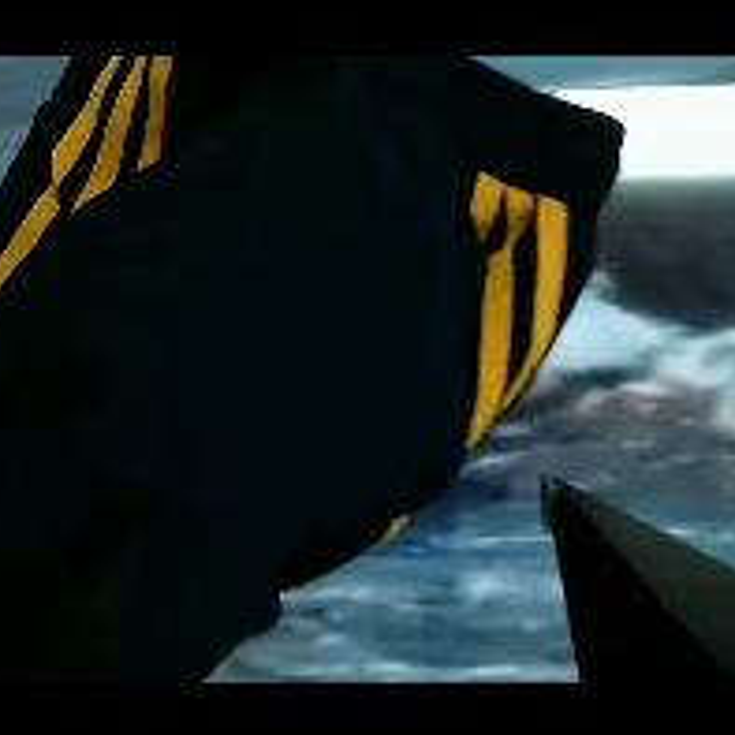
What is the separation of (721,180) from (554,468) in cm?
12.9

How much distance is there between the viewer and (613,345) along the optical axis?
353mm

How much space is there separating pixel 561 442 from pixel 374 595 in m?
0.10

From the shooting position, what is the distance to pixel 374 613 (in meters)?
0.35

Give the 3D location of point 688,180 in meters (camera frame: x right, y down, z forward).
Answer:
(0.125, -0.073, 0.356)

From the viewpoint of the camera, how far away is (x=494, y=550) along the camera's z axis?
35.1 cm

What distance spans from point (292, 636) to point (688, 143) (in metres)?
0.25

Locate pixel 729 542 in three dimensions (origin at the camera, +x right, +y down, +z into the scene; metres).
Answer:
(0.137, 0.066, 0.343)

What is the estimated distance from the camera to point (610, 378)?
0.35m

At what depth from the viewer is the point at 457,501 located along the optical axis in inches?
13.93

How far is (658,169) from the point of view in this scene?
0.36 metres

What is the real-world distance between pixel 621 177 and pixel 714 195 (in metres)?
0.04

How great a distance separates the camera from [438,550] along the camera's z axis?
0.35 meters

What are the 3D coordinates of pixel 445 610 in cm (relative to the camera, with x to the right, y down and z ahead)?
(3.1, 9.5, 35.1)

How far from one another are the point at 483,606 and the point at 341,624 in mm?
57

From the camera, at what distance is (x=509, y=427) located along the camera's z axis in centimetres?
35.4

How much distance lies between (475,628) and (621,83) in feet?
0.73

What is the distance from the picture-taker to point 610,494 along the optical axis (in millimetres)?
348
